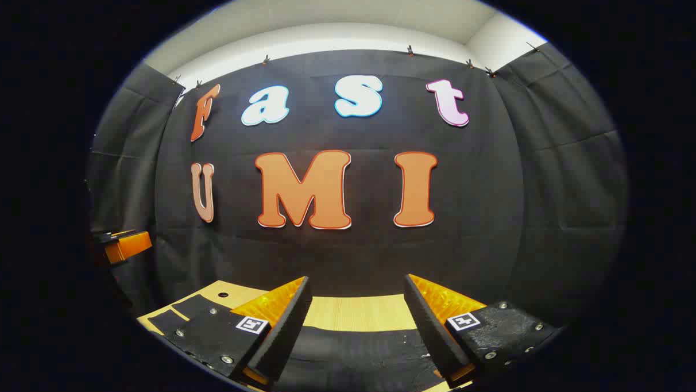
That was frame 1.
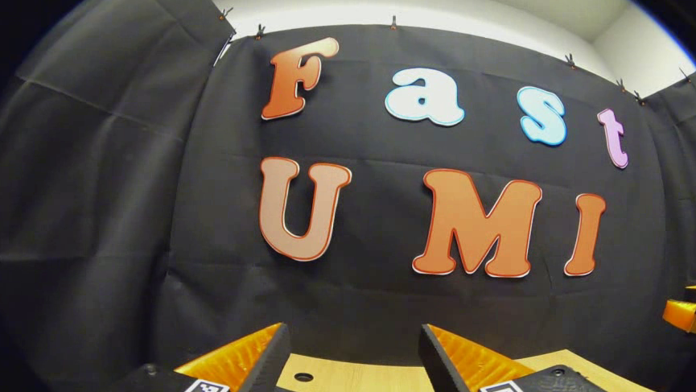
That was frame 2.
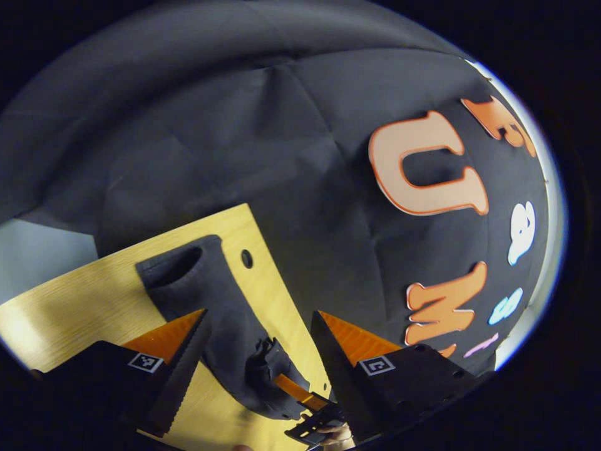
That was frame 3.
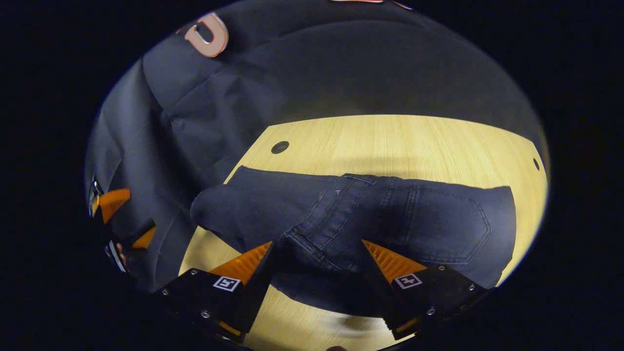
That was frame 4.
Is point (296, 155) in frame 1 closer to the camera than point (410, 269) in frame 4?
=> no
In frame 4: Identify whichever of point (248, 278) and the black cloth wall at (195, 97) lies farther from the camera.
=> the black cloth wall at (195, 97)
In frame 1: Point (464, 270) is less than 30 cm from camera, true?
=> no
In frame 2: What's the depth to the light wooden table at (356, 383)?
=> 55.2 cm
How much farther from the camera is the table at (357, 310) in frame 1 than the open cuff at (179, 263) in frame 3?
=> 29.4 cm
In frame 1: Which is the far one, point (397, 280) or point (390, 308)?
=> point (397, 280)
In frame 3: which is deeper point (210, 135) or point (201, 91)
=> point (210, 135)
